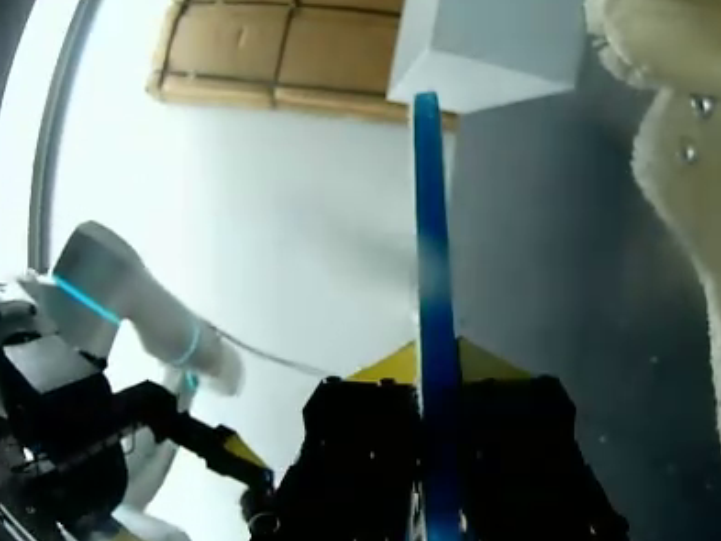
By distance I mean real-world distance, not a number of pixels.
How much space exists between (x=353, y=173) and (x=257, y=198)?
1.314 feet

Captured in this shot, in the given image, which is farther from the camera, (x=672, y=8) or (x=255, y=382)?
(x=255, y=382)

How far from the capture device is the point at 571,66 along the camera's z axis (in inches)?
10.81

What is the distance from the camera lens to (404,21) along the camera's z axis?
1.849ft

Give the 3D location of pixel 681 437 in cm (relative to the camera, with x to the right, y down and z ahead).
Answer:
(16.9, 10.7, 14.9)

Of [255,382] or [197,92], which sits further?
[255,382]

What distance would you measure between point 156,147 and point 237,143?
390 millimetres

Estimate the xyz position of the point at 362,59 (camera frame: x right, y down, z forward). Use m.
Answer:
(-0.019, -0.772, 1.293)

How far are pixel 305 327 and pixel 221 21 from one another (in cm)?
129.9

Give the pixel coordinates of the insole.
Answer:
(433,301)

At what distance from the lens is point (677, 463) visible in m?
0.146

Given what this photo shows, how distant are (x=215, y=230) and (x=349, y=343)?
724mm

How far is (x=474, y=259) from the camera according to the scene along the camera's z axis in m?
0.535

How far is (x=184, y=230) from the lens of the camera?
1524 mm

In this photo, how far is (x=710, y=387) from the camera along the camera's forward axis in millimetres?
134

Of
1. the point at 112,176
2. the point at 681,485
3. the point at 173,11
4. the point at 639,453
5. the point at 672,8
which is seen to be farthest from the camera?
the point at 112,176

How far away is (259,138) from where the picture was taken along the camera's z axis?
1.471 m

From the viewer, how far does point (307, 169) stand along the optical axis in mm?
1497
